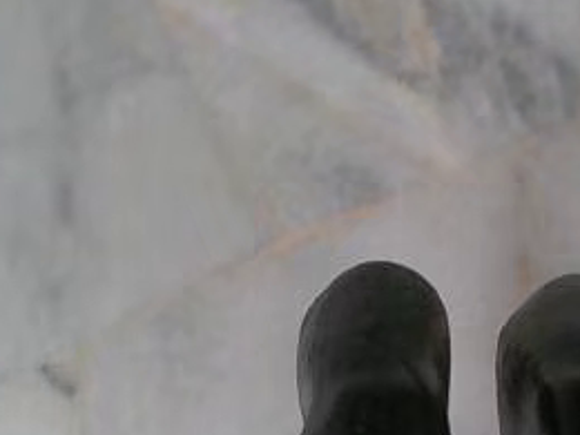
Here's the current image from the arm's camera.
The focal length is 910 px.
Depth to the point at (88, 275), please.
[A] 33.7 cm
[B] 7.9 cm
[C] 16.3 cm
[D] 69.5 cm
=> D
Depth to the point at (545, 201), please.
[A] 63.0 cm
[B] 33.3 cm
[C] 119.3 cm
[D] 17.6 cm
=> A
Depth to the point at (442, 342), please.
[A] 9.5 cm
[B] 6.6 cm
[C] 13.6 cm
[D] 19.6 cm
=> A
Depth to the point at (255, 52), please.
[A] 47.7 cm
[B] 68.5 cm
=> B
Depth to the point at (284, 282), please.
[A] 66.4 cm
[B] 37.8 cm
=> A
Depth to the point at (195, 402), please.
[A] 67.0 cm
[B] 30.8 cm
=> A
